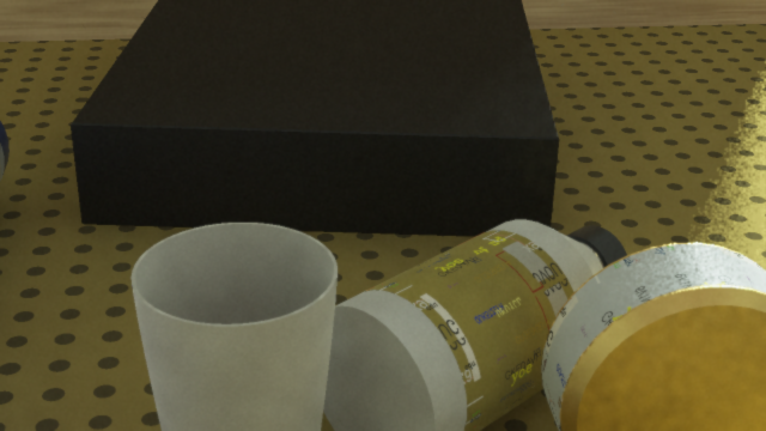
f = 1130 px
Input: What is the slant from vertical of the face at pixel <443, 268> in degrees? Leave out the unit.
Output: 82
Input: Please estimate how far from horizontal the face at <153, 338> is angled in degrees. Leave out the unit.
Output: 86
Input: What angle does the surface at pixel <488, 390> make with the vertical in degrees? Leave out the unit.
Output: 7
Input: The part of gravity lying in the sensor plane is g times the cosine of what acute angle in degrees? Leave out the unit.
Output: 28
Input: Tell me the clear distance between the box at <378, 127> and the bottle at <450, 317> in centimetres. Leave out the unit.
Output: 6.2
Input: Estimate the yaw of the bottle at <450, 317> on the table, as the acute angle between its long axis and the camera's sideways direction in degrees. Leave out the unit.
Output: 45
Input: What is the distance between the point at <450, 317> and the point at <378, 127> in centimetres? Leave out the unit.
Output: 16.9
